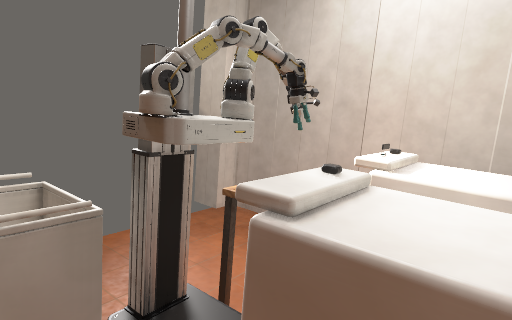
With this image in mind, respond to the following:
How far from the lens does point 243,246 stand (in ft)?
8.631

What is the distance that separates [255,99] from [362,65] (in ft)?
3.748

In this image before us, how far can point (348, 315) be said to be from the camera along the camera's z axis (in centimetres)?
62.6

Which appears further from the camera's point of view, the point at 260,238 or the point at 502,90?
the point at 502,90

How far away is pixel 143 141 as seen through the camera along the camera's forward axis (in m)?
1.213

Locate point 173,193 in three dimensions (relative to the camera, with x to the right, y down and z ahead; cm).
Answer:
(-32.6, 13.2, 129.7)

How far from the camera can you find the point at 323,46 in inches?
115.34

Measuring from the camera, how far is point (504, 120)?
2189 mm

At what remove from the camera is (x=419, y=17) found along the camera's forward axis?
2451 mm

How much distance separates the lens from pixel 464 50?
229.6cm

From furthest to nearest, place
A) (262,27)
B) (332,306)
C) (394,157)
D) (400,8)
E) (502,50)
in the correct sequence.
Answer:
(400,8) → (502,50) → (394,157) → (262,27) → (332,306)

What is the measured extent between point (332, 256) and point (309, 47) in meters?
2.692

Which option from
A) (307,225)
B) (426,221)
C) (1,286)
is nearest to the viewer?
(307,225)

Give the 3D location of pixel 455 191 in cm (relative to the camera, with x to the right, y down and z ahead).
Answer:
(82.0, 12.9, 135.0)

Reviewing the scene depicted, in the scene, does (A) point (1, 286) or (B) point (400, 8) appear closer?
(A) point (1, 286)

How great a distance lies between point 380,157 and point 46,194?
1.641 meters

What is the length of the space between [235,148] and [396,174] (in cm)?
231.6

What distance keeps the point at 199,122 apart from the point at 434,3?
7.412ft

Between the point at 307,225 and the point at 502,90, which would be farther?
the point at 502,90

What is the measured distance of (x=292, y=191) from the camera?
80.7cm

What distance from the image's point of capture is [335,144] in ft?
9.604

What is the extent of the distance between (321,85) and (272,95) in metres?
0.539

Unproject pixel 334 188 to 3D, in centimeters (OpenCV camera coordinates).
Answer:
(22.0, 8.0, 92.2)
